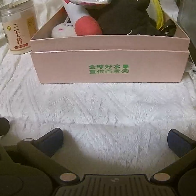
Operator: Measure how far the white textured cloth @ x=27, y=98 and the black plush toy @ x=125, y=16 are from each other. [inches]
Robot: 6.6 inches
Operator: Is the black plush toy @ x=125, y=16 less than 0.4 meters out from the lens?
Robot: Yep
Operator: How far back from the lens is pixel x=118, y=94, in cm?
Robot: 19.1 centimeters
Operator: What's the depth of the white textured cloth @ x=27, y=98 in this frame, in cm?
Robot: 19.7 centimeters
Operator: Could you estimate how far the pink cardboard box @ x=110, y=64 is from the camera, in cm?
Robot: 19.0 centimeters
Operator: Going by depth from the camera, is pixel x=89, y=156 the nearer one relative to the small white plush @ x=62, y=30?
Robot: Yep
